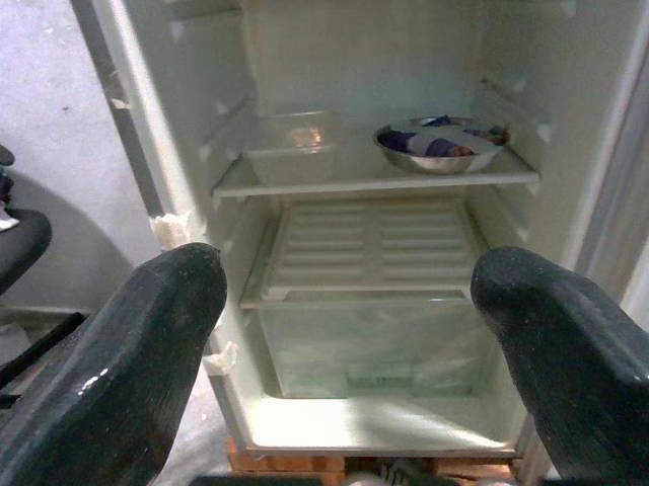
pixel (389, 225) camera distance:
0.684 metres
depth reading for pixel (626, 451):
0.060 metres
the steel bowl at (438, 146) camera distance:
0.475 metres
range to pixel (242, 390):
0.600 metres
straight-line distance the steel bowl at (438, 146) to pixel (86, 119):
0.728 metres
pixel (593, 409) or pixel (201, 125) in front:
pixel (593, 409)
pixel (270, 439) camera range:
0.655 metres
